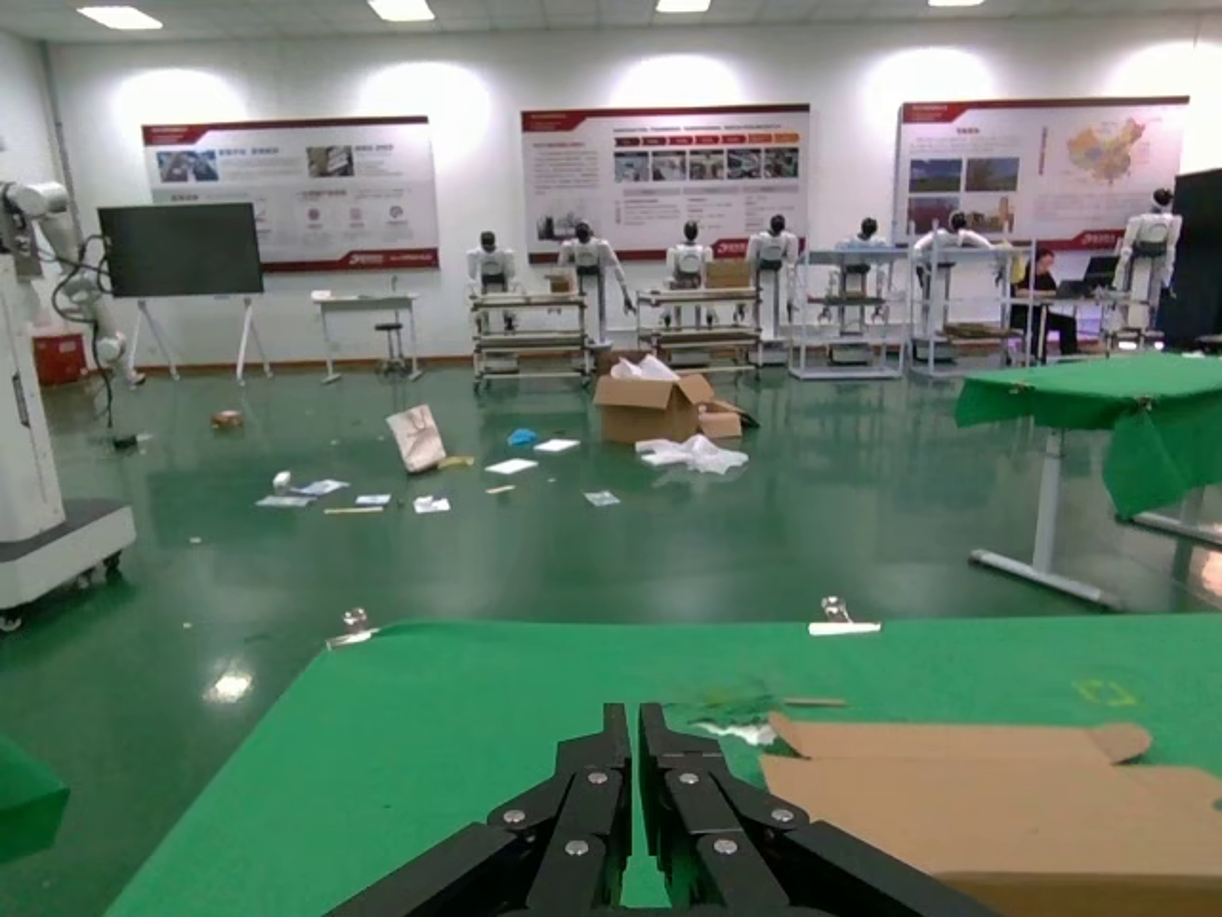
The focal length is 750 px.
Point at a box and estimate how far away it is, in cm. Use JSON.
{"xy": [642, 409], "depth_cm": 435.3}
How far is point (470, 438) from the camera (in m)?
4.668
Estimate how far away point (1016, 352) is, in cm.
574.9
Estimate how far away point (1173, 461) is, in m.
1.788
